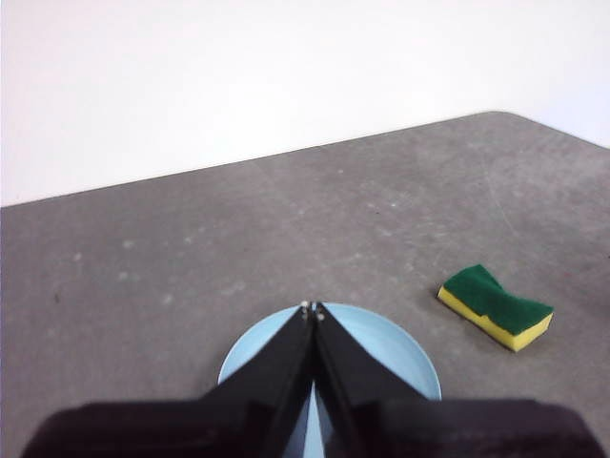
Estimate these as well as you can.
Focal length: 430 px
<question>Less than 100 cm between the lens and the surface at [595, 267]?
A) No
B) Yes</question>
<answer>B</answer>
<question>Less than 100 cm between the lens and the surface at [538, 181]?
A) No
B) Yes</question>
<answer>B</answer>
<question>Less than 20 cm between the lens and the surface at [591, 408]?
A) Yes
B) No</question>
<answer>B</answer>
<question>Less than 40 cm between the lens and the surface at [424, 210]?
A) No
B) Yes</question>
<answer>A</answer>
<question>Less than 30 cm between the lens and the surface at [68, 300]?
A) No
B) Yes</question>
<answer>A</answer>
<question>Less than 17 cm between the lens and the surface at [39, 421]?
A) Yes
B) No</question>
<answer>B</answer>
